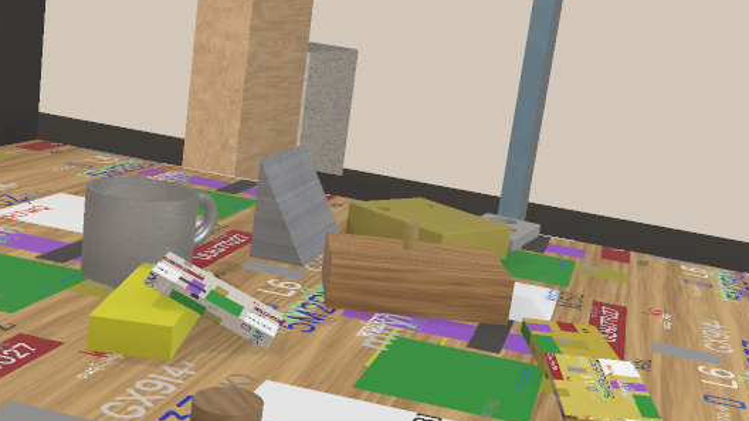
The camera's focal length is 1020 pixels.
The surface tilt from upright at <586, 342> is 90 degrees.
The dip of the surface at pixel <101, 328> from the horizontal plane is 90 degrees.
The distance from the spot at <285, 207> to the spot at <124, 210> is 6.3 inches.
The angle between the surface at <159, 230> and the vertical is 1 degree.
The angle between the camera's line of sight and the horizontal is 12 degrees.
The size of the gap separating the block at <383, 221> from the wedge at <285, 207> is 0.5 inches.
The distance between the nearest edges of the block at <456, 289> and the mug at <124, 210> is 3.3 inches.
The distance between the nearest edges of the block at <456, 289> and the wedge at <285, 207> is 0.8 inches.
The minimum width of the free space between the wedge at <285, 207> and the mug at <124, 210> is 1.3 inches.
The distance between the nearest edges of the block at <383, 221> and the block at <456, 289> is 2.0 inches.
